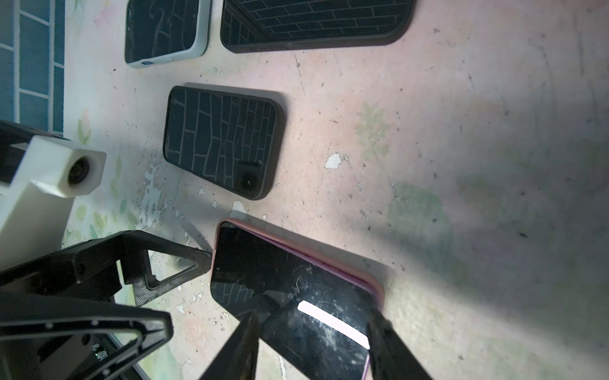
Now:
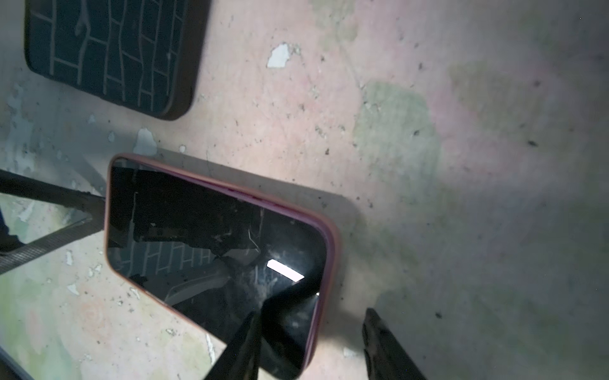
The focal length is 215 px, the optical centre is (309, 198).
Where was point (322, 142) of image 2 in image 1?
[365, 221]
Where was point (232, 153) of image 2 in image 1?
[299, 223]
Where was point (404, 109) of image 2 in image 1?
[425, 203]
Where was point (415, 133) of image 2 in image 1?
[433, 220]
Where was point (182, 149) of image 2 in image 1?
[264, 217]
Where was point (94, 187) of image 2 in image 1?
[201, 237]
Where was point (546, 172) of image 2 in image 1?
[536, 256]
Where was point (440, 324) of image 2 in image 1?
[462, 364]
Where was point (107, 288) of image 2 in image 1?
[205, 310]
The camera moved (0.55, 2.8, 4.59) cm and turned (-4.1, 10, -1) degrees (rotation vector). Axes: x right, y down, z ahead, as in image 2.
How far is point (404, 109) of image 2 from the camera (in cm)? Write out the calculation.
In image 1: (425, 203)
Lens distortion: small
Corrected for the turn = (425, 203) rotated by (4.1, -10, 1) degrees = (380, 189)
Parallax in y = 189 - 109 = 80 px
Pixels from centre = 189 - 198 = -9 px
Depth = (focal length × move down - pixels from centre × move ahead) / parallax = (215 × 2.8 - (-9) × 4.59) / 80 = (602 - (-41.31)) / 80 = 643.31 / 80 = 8.0 cm
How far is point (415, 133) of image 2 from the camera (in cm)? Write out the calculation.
In image 1: (433, 220)
Lens distortion: small
Corrected for the turn = (433, 220) rotated by (4.1, -10, 1) degrees = (386, 205)
Parallax in y = 205 - 133 = 72 px
Pixels from centre = 205 - 198 = 7 px
Depth = (focal length × move down - pixels from centre × move ahead) / parallax = (215 × 2.8 - 7 × 4.59) / 72 = (602 - 32.13) / 72 = 569.87 / 72 = 7.9 cm
